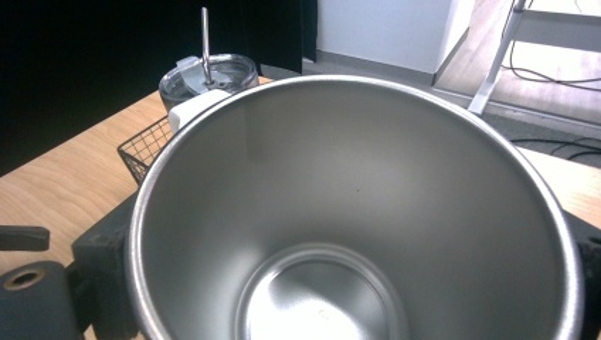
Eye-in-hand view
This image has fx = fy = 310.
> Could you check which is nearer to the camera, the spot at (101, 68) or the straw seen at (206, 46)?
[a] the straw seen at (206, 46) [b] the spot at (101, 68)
a
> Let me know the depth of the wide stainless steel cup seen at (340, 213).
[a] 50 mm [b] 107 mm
b
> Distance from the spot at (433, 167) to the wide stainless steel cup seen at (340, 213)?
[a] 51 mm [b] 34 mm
b
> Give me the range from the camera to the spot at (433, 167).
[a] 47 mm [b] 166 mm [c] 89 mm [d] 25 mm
c
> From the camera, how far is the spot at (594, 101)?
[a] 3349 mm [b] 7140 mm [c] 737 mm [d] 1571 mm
d
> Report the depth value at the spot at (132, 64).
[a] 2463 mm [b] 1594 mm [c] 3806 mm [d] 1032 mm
d
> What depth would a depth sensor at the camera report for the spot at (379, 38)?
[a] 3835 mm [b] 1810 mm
b
